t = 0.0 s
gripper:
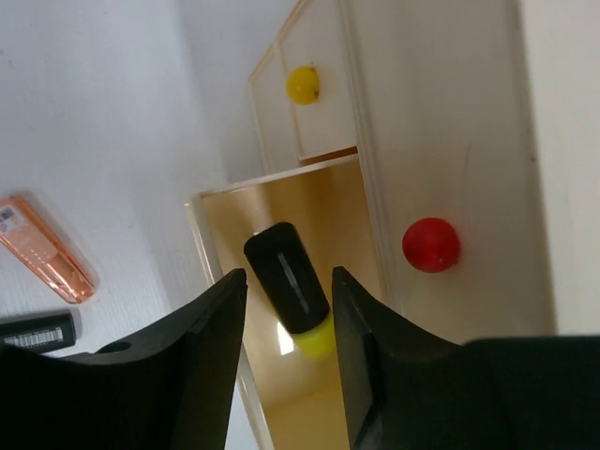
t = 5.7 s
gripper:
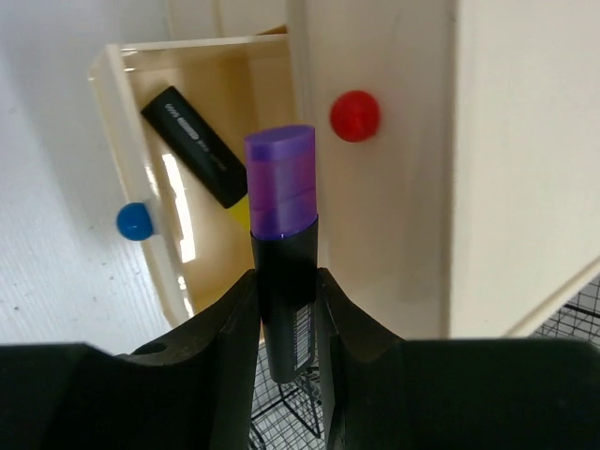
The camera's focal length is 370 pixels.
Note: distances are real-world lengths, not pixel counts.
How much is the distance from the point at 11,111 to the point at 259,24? around 0.174 m
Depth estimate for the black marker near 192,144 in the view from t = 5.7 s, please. around 0.209 m
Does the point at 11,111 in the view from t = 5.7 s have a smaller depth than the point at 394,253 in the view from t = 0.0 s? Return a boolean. false
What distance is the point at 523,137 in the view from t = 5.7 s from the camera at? around 0.138 m
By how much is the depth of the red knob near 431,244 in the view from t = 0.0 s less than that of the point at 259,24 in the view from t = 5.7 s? 0.056 m
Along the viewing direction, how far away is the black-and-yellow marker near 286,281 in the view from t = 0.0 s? around 0.169 m
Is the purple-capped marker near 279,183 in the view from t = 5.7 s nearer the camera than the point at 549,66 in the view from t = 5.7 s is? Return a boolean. true
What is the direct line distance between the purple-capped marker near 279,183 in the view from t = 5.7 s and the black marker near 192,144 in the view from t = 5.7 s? around 0.119 m
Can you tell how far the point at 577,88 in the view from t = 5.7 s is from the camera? around 0.154 m
